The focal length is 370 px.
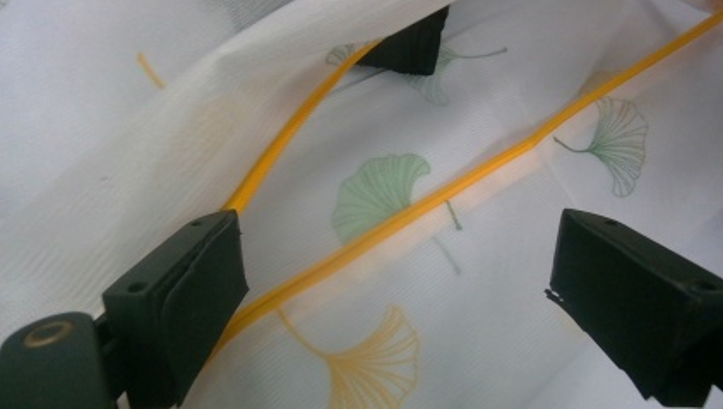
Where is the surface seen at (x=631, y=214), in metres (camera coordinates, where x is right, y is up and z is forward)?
(0.141, -0.005, 0.192)

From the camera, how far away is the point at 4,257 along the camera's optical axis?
9.2 cm

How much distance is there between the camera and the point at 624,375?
0.550 feet

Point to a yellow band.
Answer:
(478, 173)

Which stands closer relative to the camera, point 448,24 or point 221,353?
point 221,353

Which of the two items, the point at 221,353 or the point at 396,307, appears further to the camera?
the point at 396,307

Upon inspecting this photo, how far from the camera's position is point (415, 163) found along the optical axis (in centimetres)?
16.6

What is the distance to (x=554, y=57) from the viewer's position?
208mm

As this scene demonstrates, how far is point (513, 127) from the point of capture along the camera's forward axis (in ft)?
0.611

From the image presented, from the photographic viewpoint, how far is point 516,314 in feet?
0.526

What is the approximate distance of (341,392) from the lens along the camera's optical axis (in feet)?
0.434

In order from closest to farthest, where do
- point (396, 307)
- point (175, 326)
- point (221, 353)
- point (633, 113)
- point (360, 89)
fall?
point (175, 326)
point (221, 353)
point (396, 307)
point (360, 89)
point (633, 113)

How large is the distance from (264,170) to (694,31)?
0.298m

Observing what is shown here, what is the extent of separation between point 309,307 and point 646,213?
0.603 feet

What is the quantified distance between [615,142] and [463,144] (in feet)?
0.316

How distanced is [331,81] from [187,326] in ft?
0.377

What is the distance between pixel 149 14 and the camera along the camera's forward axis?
5.88 inches

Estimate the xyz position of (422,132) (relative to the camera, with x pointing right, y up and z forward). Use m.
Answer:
(0.028, 0.033, 0.171)
